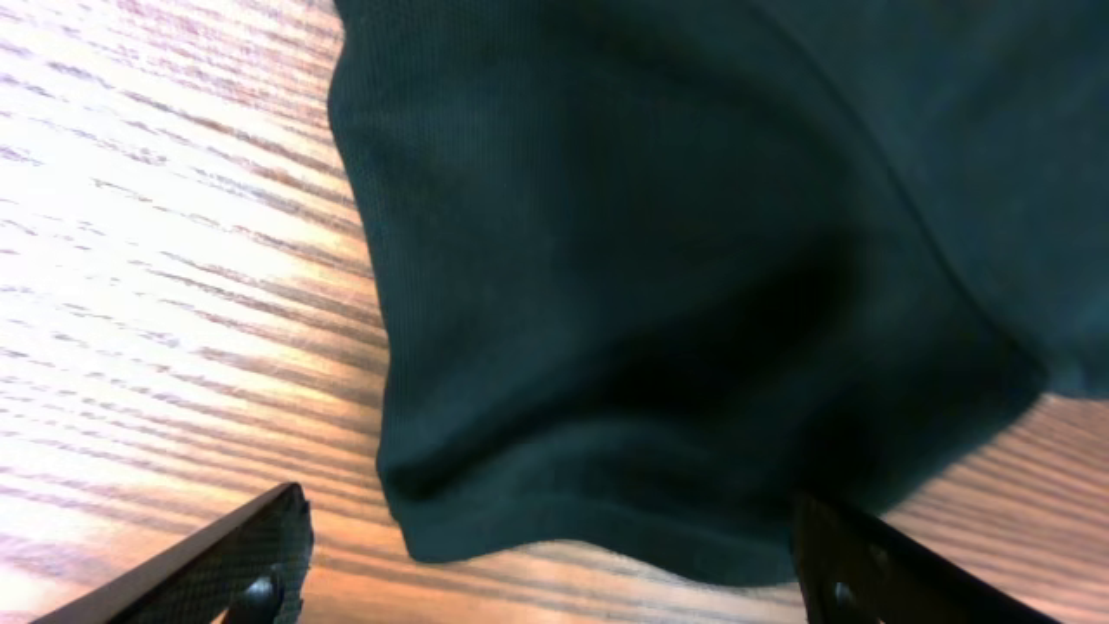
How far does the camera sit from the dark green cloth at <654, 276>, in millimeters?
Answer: Approx. 128 millimetres
